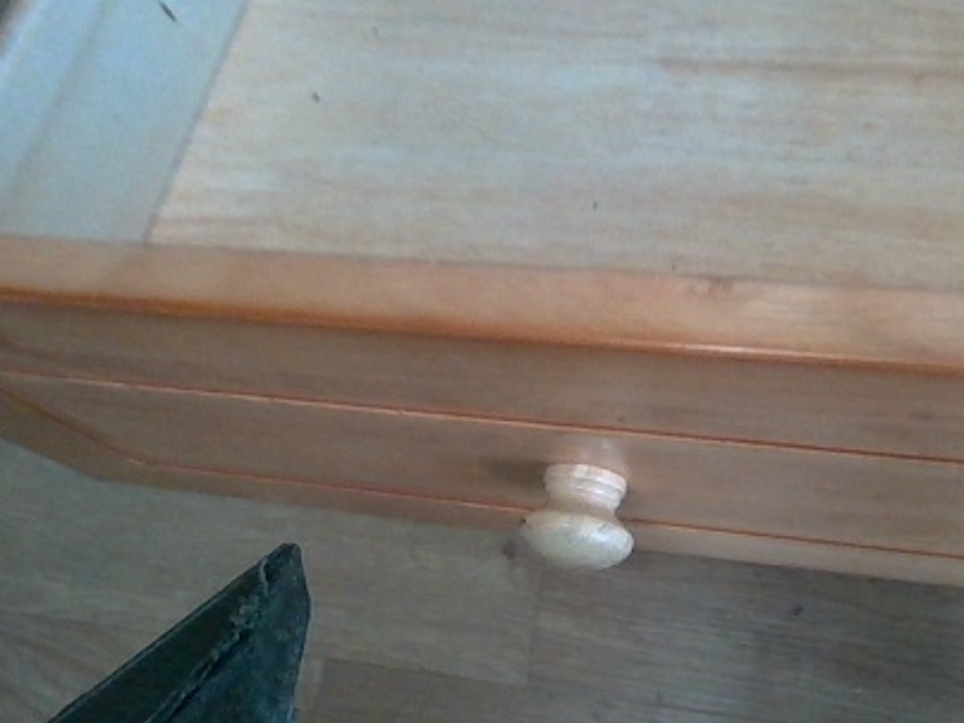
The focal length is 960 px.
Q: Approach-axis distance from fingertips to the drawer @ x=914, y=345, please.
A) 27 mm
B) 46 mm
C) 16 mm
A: B
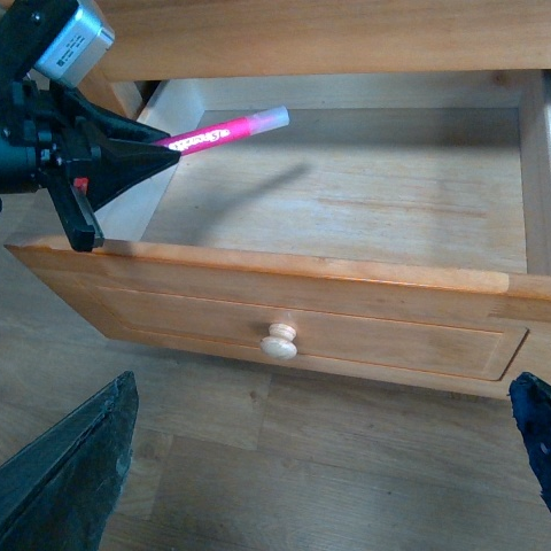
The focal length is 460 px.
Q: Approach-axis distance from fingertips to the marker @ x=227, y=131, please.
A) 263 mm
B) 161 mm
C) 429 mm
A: A
